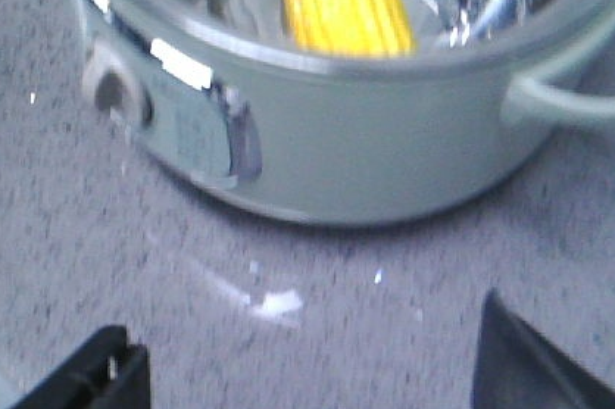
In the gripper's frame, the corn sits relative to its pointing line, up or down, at 3 cm up.
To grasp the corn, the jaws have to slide right.
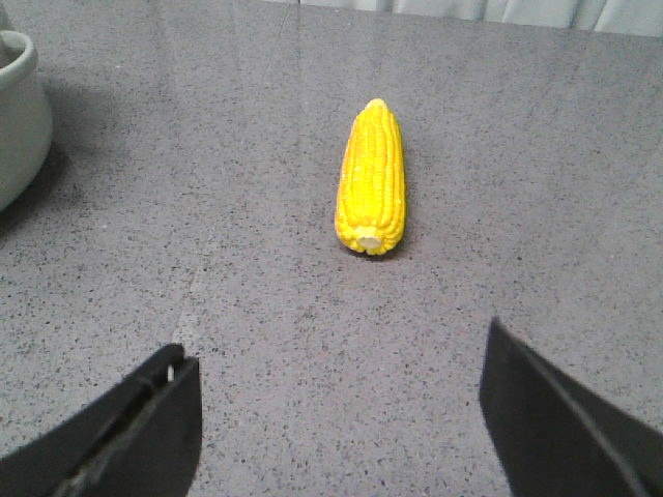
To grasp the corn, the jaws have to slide right.
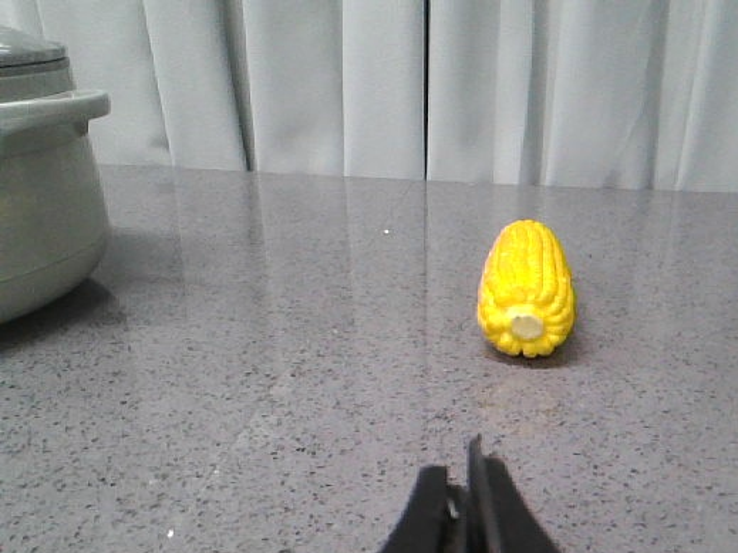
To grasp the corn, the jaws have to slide right.
